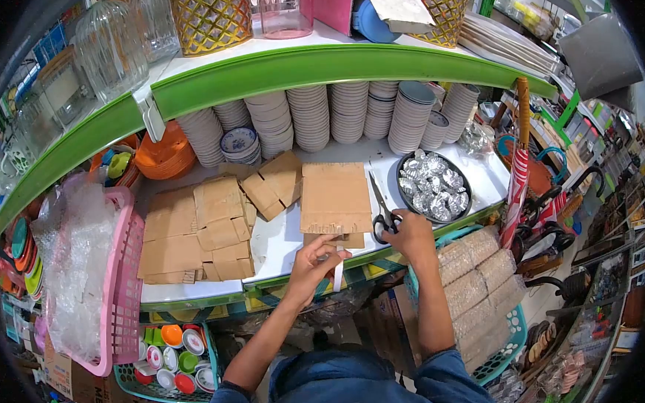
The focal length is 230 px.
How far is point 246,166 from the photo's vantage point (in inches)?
19.33

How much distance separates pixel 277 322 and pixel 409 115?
51.5 centimetres

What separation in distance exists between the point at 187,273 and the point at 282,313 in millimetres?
208

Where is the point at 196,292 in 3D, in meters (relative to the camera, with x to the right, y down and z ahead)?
(-0.250, 0.183, 0.375)

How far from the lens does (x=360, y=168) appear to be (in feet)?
1.516

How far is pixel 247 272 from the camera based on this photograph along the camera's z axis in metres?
0.409

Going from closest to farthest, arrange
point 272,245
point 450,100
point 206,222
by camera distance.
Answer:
1. point 206,222
2. point 272,245
3. point 450,100

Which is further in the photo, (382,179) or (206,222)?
(382,179)

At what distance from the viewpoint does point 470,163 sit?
623mm

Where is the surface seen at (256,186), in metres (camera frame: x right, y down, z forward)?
(-0.135, -0.030, 0.452)

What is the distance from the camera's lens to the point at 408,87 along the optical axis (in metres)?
0.435

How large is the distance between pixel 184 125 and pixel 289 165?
260 mm

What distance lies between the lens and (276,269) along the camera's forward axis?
42.8 centimetres

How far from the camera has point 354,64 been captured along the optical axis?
208 mm

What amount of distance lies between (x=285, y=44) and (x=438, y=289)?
42.1 cm

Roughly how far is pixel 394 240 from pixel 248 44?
0.390 m

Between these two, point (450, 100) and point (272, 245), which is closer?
point (272, 245)

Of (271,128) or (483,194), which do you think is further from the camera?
(483,194)

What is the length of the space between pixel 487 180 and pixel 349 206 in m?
0.506

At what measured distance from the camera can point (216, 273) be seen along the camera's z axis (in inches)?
15.49

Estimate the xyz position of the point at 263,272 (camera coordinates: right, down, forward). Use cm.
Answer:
(-11.6, 14.1, 42.3)

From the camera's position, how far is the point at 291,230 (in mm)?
476

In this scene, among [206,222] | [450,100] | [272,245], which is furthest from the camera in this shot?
[450,100]
